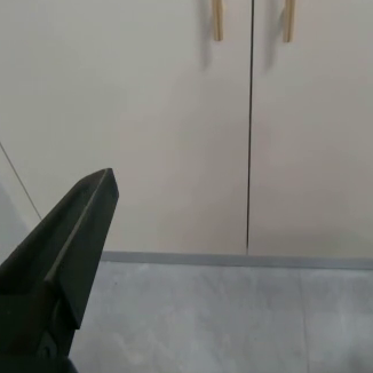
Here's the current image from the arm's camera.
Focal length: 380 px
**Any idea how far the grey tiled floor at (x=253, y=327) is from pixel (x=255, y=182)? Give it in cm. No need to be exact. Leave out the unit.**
32

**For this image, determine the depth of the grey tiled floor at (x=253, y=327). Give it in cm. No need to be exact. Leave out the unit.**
73

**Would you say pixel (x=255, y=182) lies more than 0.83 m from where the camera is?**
no

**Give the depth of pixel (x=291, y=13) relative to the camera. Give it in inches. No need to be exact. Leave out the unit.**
15

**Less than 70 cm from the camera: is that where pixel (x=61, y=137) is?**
yes

